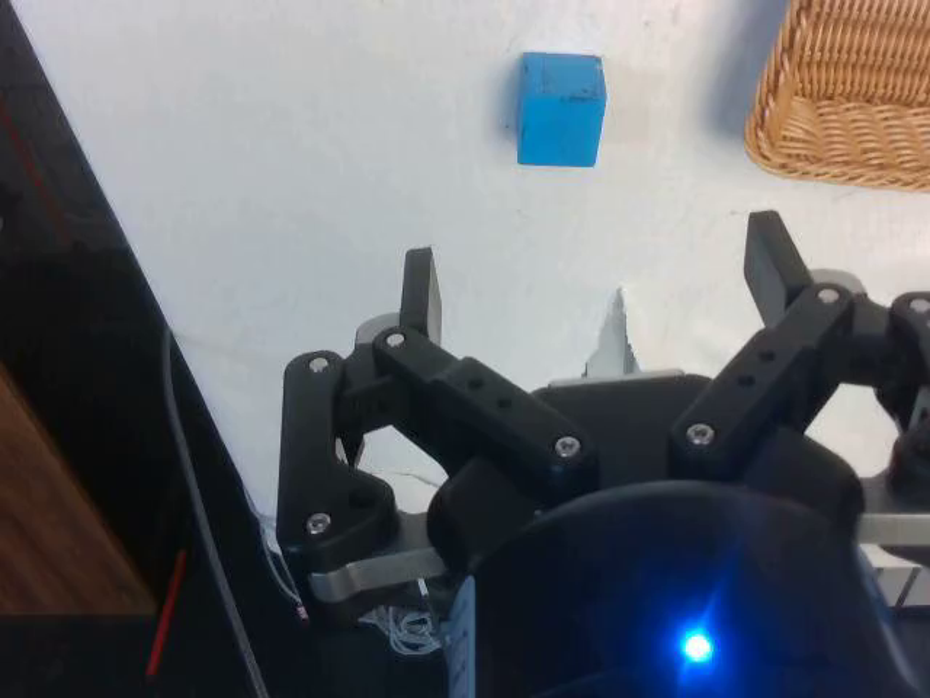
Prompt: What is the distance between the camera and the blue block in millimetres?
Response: 525 millimetres

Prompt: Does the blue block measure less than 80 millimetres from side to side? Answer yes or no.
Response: Yes

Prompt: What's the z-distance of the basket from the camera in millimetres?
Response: 560 millimetres

